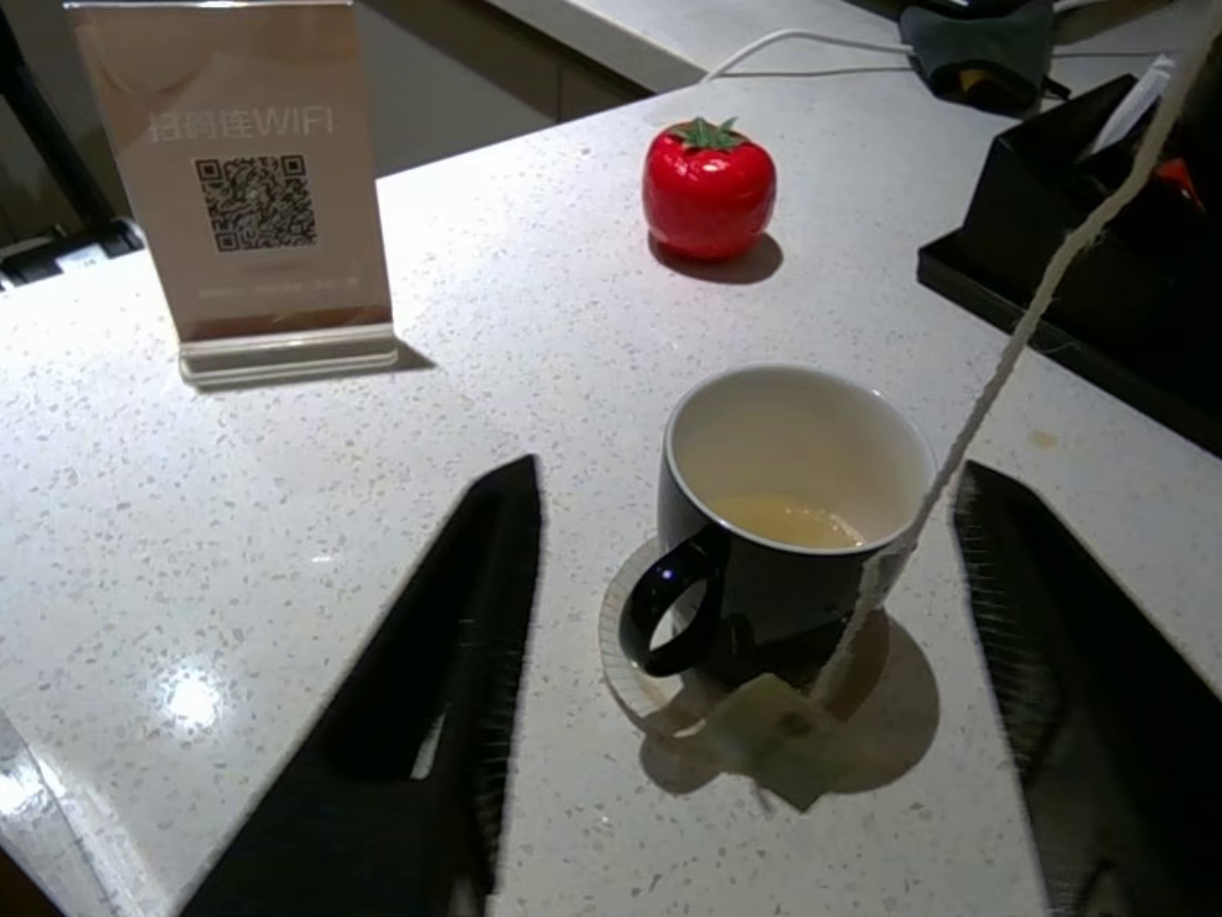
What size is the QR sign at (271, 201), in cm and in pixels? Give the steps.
Real size ≈ 4.4 cm
Opposite edges: (207, 205), (312, 199)
Size in the image = √((312 − 207)² + (205 − 199)²) = 105 px
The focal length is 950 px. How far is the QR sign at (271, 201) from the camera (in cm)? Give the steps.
Depth = focal length × real size / size in the image = 950 × 4.4 / 105 = 39.8 cm
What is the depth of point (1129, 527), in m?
0.448
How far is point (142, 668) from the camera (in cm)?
34.5
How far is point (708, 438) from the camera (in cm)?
34.3
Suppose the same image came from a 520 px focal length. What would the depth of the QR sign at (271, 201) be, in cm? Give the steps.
Depth = focal length × real size / size in the image = 520 × 4.4 / 105 = 21.8 cm
